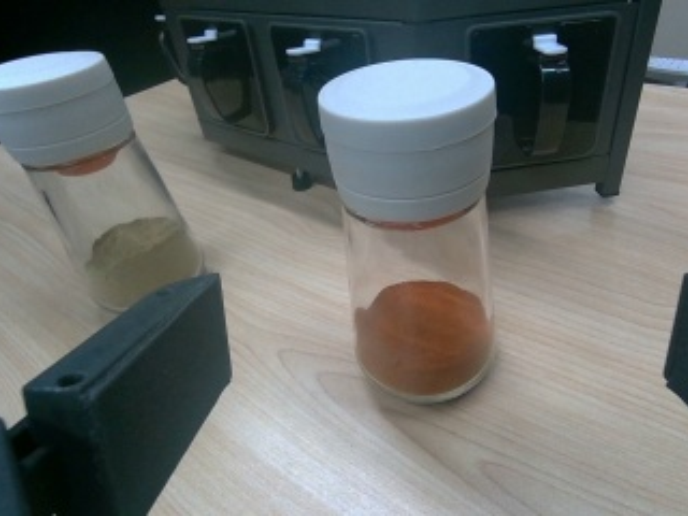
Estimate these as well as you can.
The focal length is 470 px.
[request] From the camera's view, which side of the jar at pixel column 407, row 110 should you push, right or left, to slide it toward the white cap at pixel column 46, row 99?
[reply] right
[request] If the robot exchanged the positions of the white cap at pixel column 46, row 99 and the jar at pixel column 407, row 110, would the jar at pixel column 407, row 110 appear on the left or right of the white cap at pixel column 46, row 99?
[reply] left
